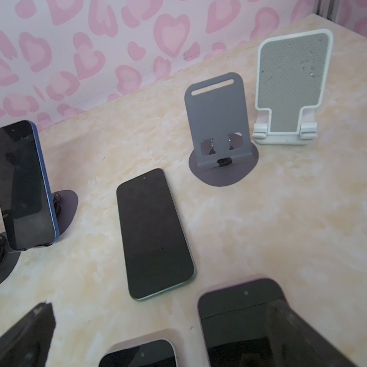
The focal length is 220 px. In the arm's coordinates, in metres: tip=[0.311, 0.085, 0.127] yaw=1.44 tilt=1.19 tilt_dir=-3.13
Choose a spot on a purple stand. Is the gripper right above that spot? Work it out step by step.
Purple stand: pixel (65, 205)
Spot straight below the gripper: (204, 348)
Offset right in the picture ≈ -0.183 m
Offset up in the picture ≈ 0.174 m
Picture right, in the arm's axes = (cos(yaw), sin(yaw)) = (cos(1.44), sin(1.44)) = (0.130, 0.991)
Picture up, in the arm's axes = (-sin(yaw), cos(yaw)) = (-0.991, 0.130)
Move = offset right · picture right + offset up · picture up = -0.183 · (0.130, 0.991) + 0.174 · (-0.991, 0.130) = (-0.196, -0.159) m
Goal = tip + move = (0.311, 0.085) + (-0.196, -0.159) = (0.115, -0.074) m
Length of the move = √((-0.196)² + (-0.159)²) = 0.252 m
Lined up (within 0.02 m)? 0.252 ≥ 0.02, so no
